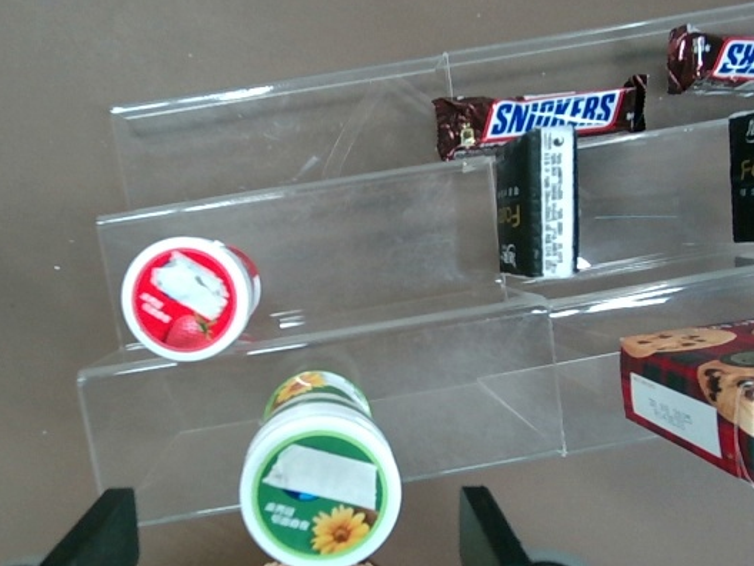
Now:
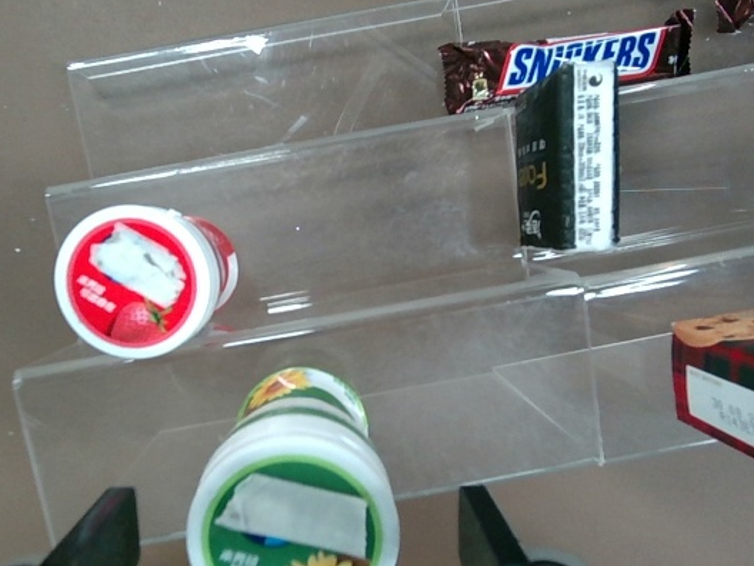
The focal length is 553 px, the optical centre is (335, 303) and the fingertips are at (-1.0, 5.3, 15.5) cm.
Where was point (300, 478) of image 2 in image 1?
[327, 447]
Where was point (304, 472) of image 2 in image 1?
[330, 443]
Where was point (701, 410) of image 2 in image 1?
[642, 409]
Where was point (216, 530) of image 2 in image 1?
[263, 487]
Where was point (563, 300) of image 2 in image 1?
[532, 318]
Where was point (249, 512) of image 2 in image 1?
[288, 473]
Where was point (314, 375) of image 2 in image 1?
[329, 376]
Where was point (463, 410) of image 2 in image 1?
[450, 409]
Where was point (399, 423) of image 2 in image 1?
[397, 419]
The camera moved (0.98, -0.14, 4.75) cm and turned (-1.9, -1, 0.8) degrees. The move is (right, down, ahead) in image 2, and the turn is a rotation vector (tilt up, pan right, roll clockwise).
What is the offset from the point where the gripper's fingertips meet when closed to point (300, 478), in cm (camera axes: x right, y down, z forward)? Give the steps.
In image 1: (327, 447)
Lens distortion: small
Without the rotation = (327, 447) rotated by (1.9, 1, -0.8) degrees = (339, 428)
Parallax in y = 428 - 478 = -50 px
Pixels from centre = 428 - 303 = 125 px
Depth = (focal length * move down - pixels from centre * move ahead) / parallax = (553 * (-0.14) - 125 * 4.75) / (-50) = (-77.42 - 593.75) / (-50) = -671.17 / (-50) = 13.4 cm
Right of the camera = (x - centre x) * depth / focal length = (300 - 335) * 13.4 / 553 = -0.8 cm
Down from the camera = (y - centre y) * depth / focal length = (478 - 303) * 13.4 / 553 = 4.2 cm
Offset = (right, down, depth) - fingertips = (-0.8, 4.2, 13.4) - (-1.0, 5.3, 15.5) = (0.2, -1.1, -2.1) cm
Between the fingers? maybe
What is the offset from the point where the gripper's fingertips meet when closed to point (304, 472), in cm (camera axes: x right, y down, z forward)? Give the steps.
In image 1: (330, 443)
Lens distortion: small
Without the rotation = (330, 443) rotated by (1.9, 1, -0.8) degrees = (341, 424)
Parallax in y = 424 - 472 = -48 px
Pixels from centre = 424 - 303 = 121 px
Depth = (focal length * move down - pixels from centre * move ahead) / parallax = (553 * (-0.14) - 121 * 4.75) / (-48) = (-77.42 - 574.75) / (-48) = -652.17 / (-48) = 13.6 cm
Right of the camera = (x - centre x) * depth / focal length = (304 - 335) * 13.6 / 553 = -0.8 cm
Down from the camera = (y - centre y) * depth / focal length = (472 - 303) * 13.6 / 553 = 4.2 cm
Offset = (right, down, depth) - fingertips = (-0.8, 4.2, 13.6) - (-1.0, 5.3, 15.5) = (0.2, -1.1, -1.9) cm
Between the fingers? maybe
